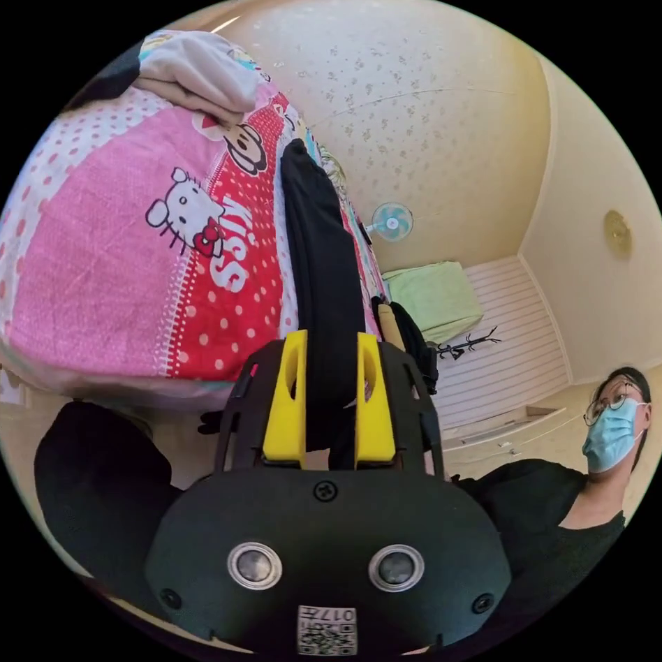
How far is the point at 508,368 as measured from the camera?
1.854 metres

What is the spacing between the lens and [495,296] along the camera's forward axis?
81.58 inches

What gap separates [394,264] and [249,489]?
8.254 feet

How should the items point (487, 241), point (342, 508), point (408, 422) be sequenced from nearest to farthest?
point (342, 508) → point (408, 422) → point (487, 241)

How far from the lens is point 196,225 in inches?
4.89

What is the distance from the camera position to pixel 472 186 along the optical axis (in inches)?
48.90

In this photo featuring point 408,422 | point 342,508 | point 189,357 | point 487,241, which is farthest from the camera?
point 487,241

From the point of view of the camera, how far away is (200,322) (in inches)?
4.73

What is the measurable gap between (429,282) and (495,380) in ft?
4.963

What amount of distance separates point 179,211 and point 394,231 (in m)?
1.667

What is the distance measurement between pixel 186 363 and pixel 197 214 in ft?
0.397

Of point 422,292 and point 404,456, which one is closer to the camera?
point 404,456

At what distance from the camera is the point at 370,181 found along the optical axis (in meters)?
1.316

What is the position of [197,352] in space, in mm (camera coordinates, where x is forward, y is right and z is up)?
(116, -90, -14)

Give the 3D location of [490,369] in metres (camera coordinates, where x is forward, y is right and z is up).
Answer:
(1.968, 2.006, -0.469)

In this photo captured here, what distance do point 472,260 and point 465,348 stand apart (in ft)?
3.959

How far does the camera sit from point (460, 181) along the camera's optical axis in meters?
1.228

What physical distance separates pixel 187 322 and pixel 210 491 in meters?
0.107

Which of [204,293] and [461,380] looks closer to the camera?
[204,293]

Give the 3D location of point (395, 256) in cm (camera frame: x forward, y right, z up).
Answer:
(215.4, 74.9, 87.3)

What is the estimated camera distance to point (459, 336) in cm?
219.1

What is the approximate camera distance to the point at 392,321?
776mm

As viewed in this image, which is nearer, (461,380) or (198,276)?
(198,276)
